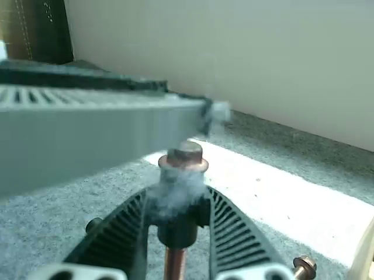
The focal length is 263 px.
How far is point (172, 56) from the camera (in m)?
0.545
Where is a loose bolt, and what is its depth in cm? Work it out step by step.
Pixel: (304, 267)
Opposite edges: (295, 267), (316, 267)
Apparent span = 316 - 295 = 21 px
True span ≈ 1.7 cm
Distance from the camera = focal length * true span / apparent span = 263 * 1.7 / 21 = 21.3 cm
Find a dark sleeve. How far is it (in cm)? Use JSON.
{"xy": [176, 229], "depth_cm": 11.2}
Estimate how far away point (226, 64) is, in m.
0.489
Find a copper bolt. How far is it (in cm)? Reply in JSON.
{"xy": [185, 158], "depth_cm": 10.7}
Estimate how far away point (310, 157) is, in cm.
38.8
